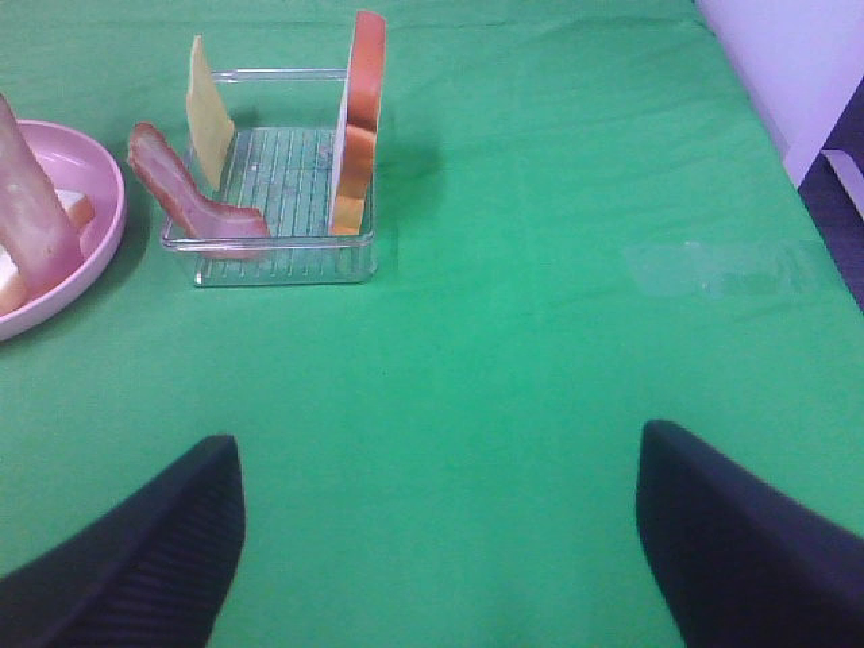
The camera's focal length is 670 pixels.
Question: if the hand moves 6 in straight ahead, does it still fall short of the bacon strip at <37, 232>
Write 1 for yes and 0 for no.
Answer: 1

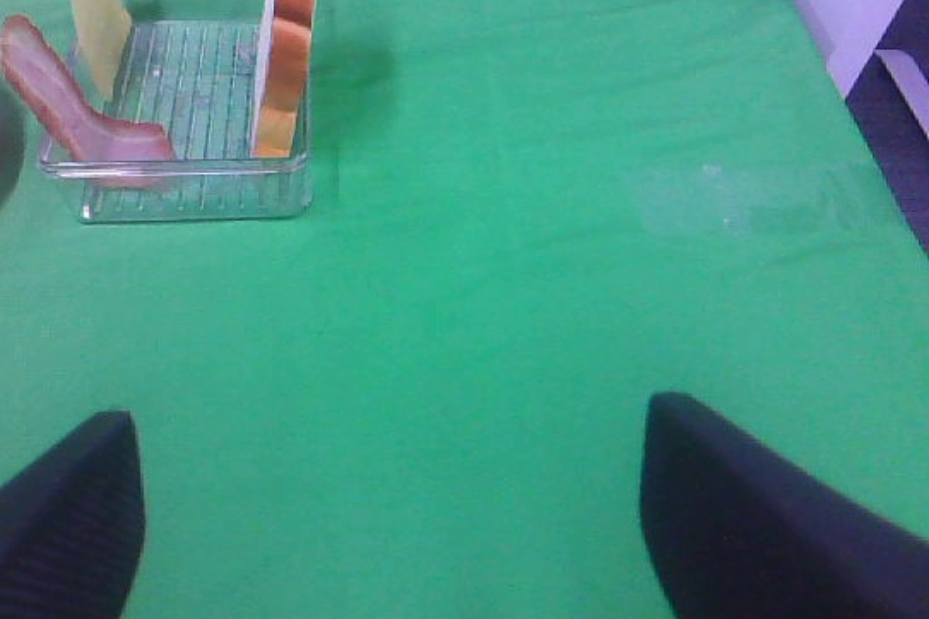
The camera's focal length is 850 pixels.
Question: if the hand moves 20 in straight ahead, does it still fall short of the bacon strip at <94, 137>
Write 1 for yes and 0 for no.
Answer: 0

